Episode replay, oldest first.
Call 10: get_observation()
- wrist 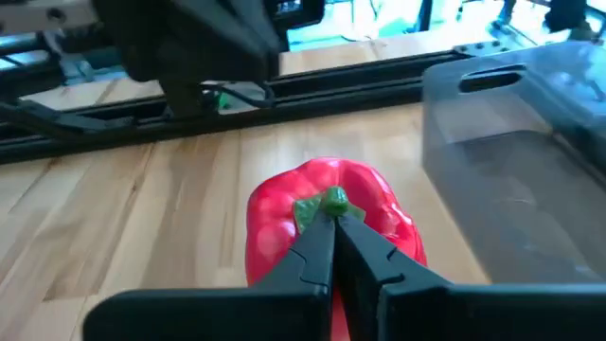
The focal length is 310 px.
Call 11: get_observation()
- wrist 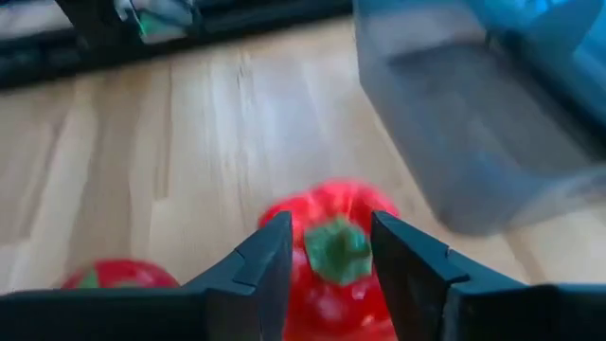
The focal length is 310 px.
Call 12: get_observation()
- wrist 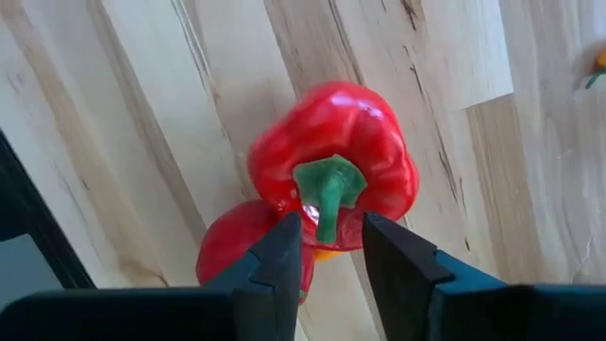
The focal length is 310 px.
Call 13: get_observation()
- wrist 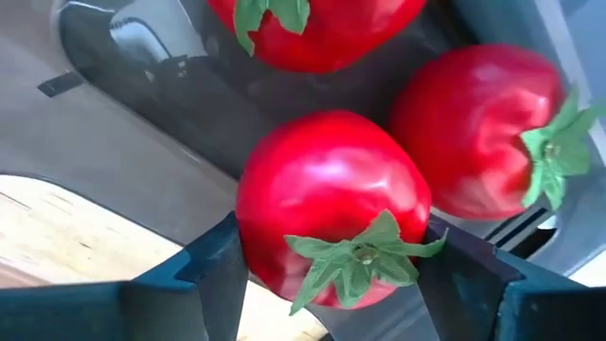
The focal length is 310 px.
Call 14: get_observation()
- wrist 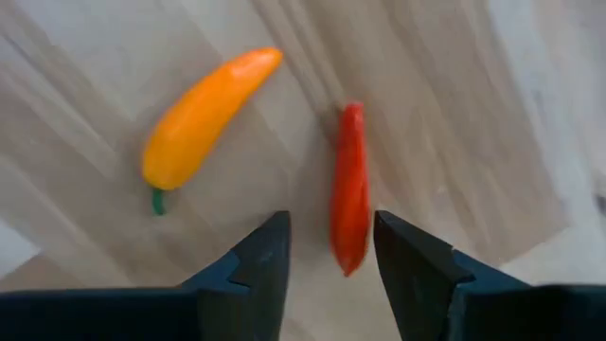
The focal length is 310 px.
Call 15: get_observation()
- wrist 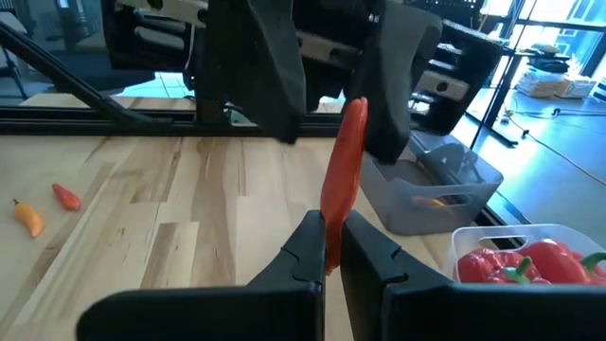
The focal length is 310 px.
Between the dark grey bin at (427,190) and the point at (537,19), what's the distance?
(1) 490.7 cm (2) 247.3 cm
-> (1)
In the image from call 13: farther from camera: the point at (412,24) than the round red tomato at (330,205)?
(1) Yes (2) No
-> (1)
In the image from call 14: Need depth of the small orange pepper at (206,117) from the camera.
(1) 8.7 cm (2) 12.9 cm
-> (1)
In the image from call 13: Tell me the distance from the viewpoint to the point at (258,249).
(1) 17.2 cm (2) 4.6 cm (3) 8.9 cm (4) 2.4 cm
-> (3)
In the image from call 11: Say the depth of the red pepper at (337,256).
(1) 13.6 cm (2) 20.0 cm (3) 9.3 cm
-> (1)
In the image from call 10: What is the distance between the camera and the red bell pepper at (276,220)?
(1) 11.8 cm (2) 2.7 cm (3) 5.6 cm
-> (1)
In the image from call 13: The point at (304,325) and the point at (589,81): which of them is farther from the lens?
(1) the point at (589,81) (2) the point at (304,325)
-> (2)
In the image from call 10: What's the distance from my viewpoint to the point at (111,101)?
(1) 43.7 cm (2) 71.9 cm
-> (1)
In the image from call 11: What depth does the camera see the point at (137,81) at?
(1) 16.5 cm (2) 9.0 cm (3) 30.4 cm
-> (3)
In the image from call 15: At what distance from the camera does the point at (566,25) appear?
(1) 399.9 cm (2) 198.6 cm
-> (1)
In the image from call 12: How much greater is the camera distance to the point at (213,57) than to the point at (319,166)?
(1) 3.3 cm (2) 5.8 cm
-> (2)
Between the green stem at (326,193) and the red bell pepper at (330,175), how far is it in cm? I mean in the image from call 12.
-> 0.8 cm.
